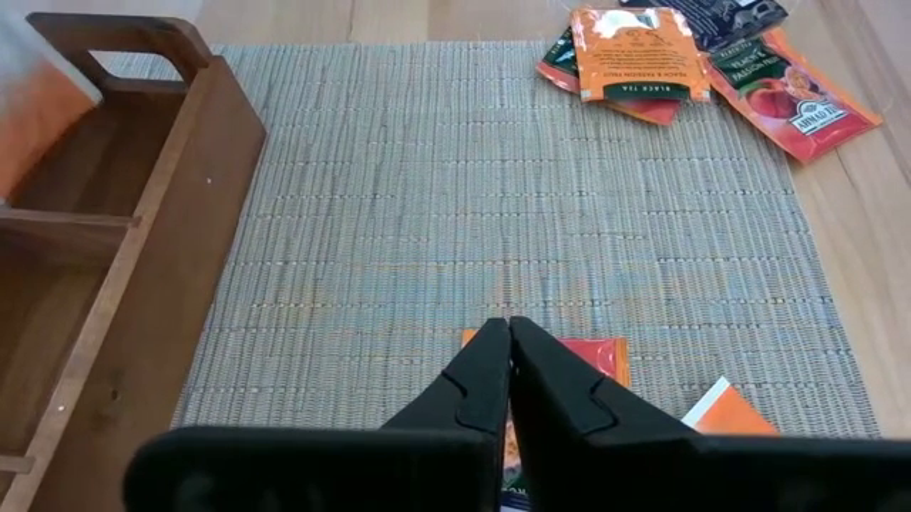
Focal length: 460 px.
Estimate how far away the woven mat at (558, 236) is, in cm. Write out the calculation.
True size ≈ 26.4 cm
Opposite edges: (238, 231), (813, 241)
Size in the image = √((813 - 238)² + (241 - 231)²) = 575 px
Distance = focal length × true size / size in the image = 460 × 26.4 / 575 = 21.1 cm
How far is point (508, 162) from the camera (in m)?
0.229
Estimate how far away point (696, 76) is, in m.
0.236
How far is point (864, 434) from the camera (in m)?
0.173
